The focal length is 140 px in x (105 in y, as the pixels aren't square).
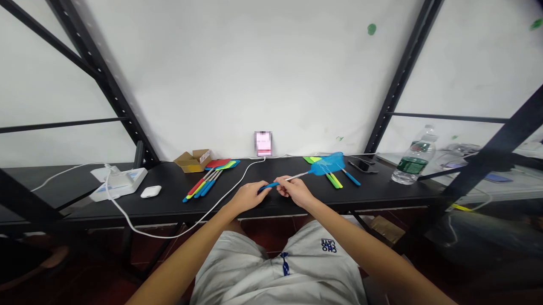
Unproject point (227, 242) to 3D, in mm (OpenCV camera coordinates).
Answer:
(-134, 361, 412)

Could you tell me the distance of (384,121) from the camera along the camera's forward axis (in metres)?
0.67

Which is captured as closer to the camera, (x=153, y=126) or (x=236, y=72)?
(x=236, y=72)

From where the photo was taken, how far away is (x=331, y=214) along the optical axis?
313mm

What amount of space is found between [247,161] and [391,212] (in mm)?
1374

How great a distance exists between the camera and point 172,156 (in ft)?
2.44

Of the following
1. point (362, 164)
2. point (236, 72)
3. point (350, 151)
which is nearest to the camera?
point (236, 72)

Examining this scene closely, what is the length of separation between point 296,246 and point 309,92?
30.64 inches

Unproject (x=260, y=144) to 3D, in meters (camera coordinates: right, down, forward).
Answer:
(-0.054, -0.053, 0.698)

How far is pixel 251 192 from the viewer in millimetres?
370

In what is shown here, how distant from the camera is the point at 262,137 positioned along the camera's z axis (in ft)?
2.29

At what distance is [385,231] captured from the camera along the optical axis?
0.88 meters

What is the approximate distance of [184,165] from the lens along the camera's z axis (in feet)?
1.90

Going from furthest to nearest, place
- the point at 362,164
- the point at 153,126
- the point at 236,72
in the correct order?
the point at 362,164 → the point at 153,126 → the point at 236,72

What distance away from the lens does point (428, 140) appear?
408mm

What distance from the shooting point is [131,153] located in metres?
0.76

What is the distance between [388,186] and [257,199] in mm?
495

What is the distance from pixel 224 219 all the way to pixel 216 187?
0.21 metres

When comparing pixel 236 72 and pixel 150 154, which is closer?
pixel 236 72

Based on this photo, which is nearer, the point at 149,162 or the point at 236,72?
the point at 236,72

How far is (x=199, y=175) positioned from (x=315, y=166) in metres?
0.49

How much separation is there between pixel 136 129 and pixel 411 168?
3.622ft

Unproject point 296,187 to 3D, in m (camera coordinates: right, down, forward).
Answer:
(0.069, 0.126, 0.365)
